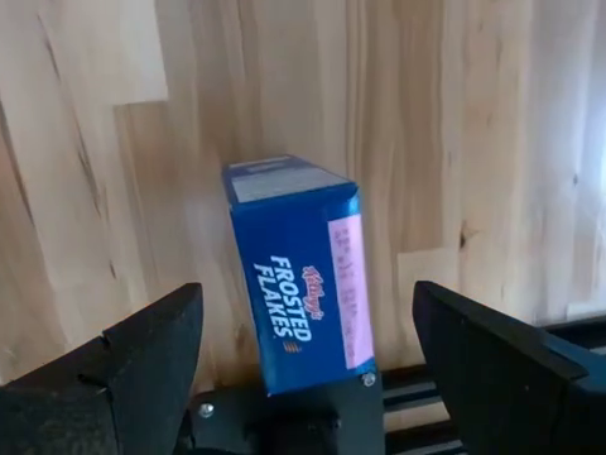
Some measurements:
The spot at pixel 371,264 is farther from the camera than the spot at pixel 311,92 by 3.7 cm.
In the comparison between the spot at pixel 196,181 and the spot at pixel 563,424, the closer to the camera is the spot at pixel 563,424.
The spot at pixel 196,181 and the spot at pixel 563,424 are 21.5 cm apart.
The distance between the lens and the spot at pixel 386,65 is 24.8 cm.
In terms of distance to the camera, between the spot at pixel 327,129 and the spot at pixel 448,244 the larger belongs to the spot at pixel 448,244.
